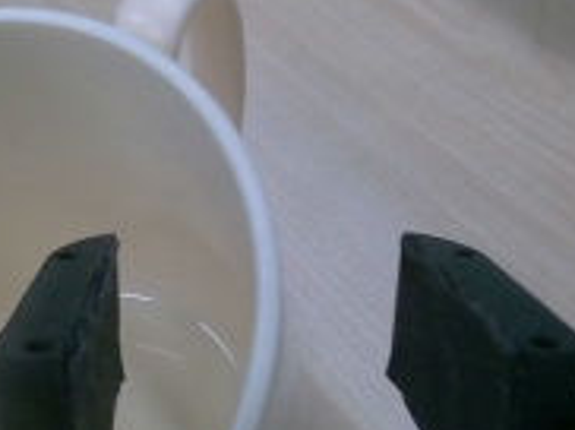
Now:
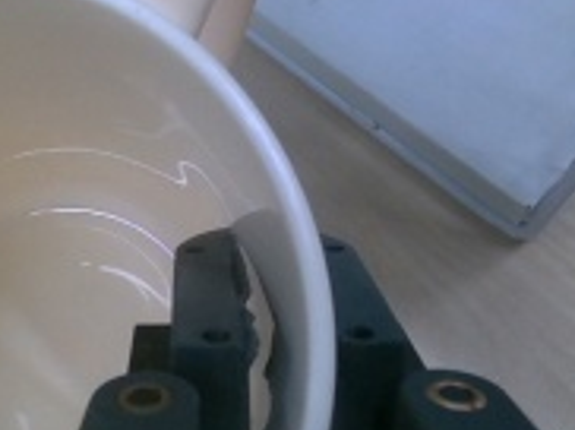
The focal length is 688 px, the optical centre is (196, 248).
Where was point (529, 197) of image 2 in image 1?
out of view
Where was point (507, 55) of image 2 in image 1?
out of view
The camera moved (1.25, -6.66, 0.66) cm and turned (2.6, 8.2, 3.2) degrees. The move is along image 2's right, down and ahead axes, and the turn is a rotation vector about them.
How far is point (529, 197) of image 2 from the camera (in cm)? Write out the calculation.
Match in image 1: out of view, so can't triangulate
Depth by eye: about 18.4 cm
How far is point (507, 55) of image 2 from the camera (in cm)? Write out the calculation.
Match in image 1: out of view, so can't triangulate
Depth by eye: about 20.6 cm
